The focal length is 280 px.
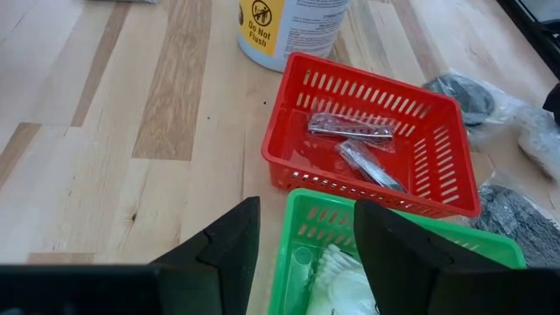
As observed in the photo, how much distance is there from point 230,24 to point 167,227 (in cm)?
24.8

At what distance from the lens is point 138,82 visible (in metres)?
0.264

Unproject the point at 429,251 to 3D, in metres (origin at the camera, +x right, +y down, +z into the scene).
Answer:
(0.034, 0.021, 0.065)

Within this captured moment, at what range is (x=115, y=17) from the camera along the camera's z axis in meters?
0.305

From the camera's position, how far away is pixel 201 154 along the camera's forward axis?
23.8cm

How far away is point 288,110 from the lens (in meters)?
0.265

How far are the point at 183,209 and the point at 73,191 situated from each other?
7.9 cm

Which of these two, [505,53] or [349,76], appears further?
[505,53]

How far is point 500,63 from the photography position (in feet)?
1.319

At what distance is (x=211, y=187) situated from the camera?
0.224 m

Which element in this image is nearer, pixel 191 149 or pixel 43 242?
pixel 43 242

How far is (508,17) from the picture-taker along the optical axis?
19.07 inches

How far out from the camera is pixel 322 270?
7.38 inches

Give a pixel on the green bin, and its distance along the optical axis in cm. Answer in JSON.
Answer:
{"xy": [299, 234], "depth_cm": 20.6}

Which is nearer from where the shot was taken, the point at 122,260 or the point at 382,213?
the point at 382,213

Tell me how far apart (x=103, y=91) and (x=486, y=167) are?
0.379m

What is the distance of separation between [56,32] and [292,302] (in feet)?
1.084

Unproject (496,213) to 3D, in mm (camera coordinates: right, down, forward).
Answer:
(191, 48, 248)
